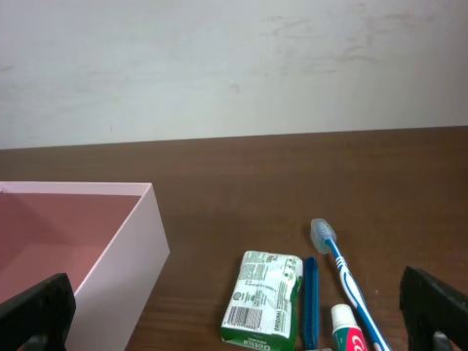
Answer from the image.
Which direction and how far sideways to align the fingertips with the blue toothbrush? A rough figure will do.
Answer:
Right: 11 centimetres
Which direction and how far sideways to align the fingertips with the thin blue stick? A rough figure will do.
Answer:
Right: 7 centimetres
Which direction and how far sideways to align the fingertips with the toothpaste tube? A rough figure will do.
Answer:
Right: 9 centimetres
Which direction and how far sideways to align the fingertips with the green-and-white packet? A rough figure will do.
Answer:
Right: 3 centimetres
